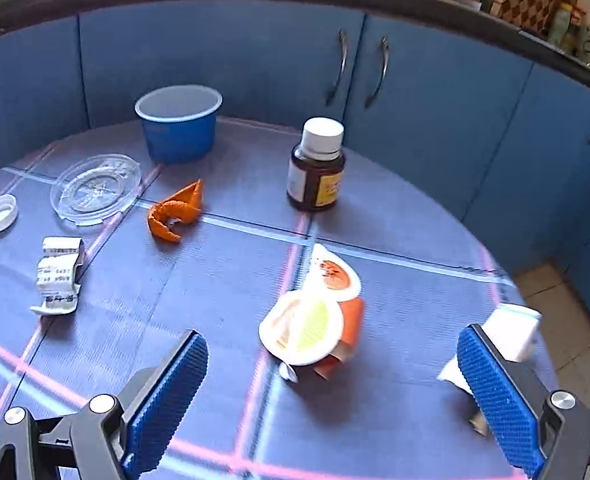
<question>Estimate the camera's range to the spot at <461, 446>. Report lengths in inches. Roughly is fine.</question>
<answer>6 inches</answer>
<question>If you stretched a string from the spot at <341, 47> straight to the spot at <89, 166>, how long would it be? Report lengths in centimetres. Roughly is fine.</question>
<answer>35 centimetres</answer>
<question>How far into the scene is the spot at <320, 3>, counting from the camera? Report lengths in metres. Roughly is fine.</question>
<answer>0.37 metres</answer>
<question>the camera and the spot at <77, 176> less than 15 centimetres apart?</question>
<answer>no</answer>
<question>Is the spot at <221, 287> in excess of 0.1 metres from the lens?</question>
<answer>yes</answer>
